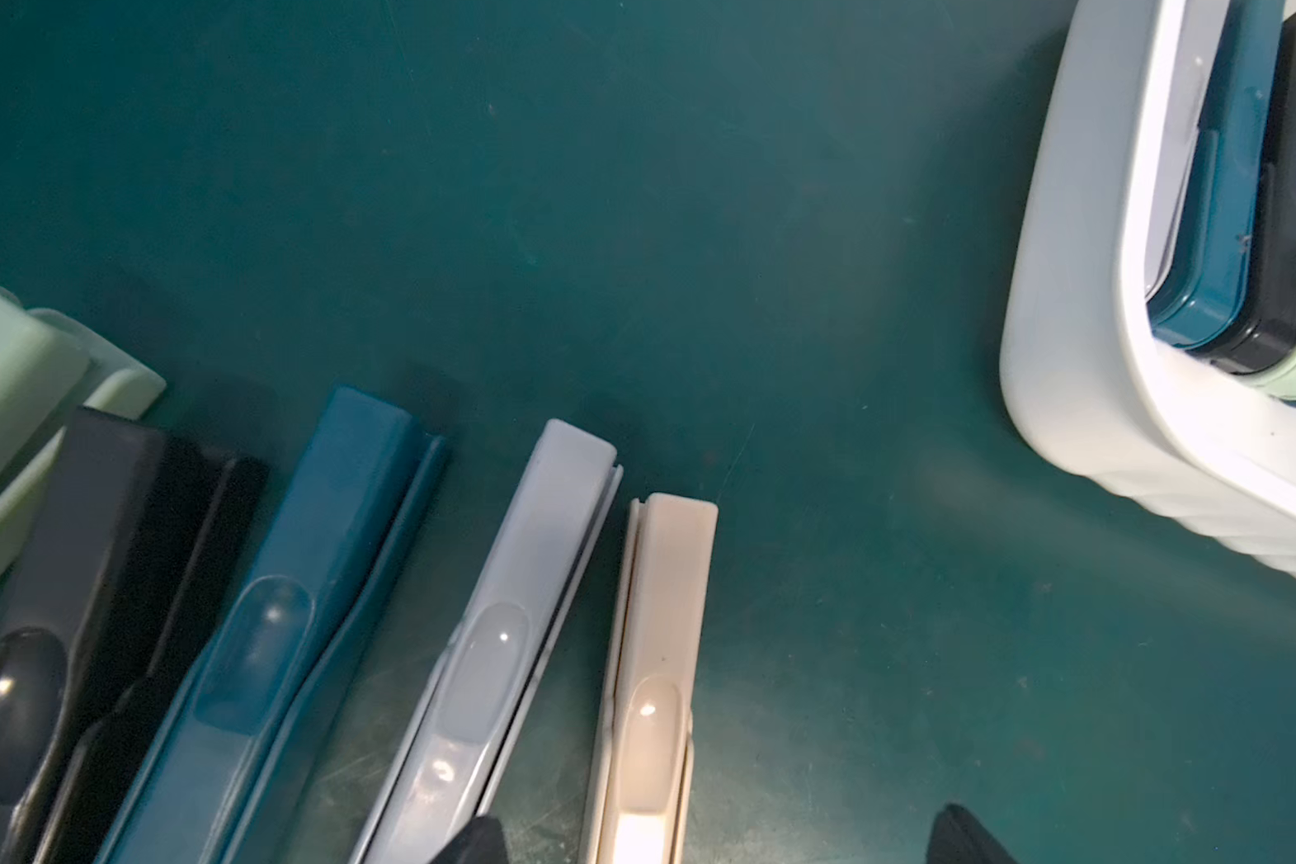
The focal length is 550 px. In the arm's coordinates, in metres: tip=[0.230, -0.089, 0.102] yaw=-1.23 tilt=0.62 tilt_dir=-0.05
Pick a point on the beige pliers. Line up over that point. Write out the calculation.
Beige pliers: at (659, 702)
Spot straight below the gripper: (662, 711)
Offset right in the picture ~ -0.002 m
Offset up in the picture ~ 0.002 m
Picture right, in the arm's axes = (cos(yaw), sin(yaw)) = (cos(-1.23), sin(-1.23)) = (0.334, -0.942)
Picture up, in the arm's axes = (-sin(yaw), cos(yaw)) = (0.942, 0.334)
Move = offset right * picture right + offset up * picture up = -0.002 * (0.334, -0.942) + 0.002 * (0.942, 0.334) = (0.001, 0.003) m
New position = tip + move = (0.230, -0.089) + (0.001, 0.003) = (0.231, -0.086) m
Length of the move = sqrt(0.001**2 + 0.003**2) = 0.003 m
Lined up before the move (within 0.02 m)? 0.003 < 0.02, so yes
